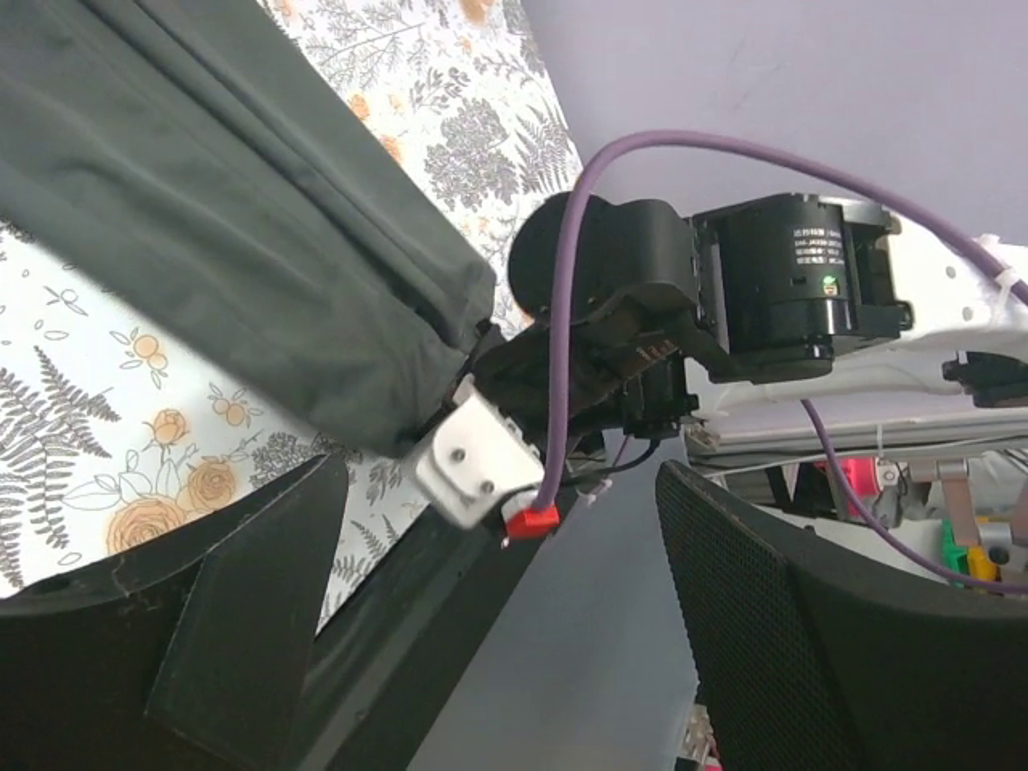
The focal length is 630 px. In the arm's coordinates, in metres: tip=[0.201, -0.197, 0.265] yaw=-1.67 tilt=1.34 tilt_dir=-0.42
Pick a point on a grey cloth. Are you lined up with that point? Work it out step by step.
Grey cloth: at (180, 156)
Spot straight below the gripper: (75, 519)
Gap right in the picture ≈ 0.014 m
Gap up in the picture ≈ 0.205 m
Picture right, in the arm's axes = (cos(yaw), sin(yaw)) = (cos(-1.67), sin(-1.67)) = (-0.099, -0.995)
Picture up, in the arm's axes = (-sin(yaw), cos(yaw)) = (0.995, -0.099)
Move = gap right * picture right + gap up * picture up = 0.014 * (-0.099, -0.995) + 0.205 * (0.995, -0.099) = (0.203, -0.034) m
Target = tip + move = (0.201, -0.197) + (0.203, -0.034) = (0.404, -0.231) m
Length of the move = sqrt(0.203^2 + (-0.034)^2) = 0.206 m
Lined up (within 0.02 m)? 0.206 >= 0.02, so no
